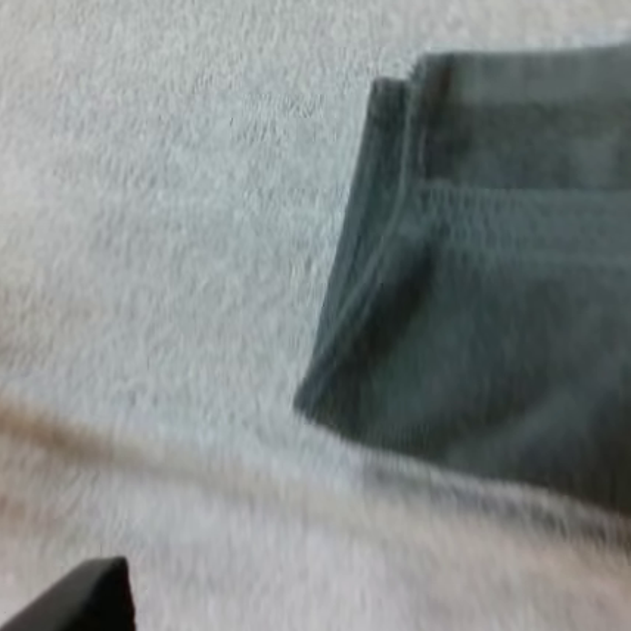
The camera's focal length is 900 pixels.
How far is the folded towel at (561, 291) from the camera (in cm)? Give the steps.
Actual size ≈ 16.1 cm
Opposite edges: (515, 481), (623, 44)
Size in the image = sqrt((623 - 515)^2 + (481 - 44)^2) = 450 px
Depth = focal length * actual size / size in the image = 900 * 16.1 / 450 = 32.2 cm
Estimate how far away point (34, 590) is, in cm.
42.7
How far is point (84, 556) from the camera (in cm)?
41.5
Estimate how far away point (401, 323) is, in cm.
35.3
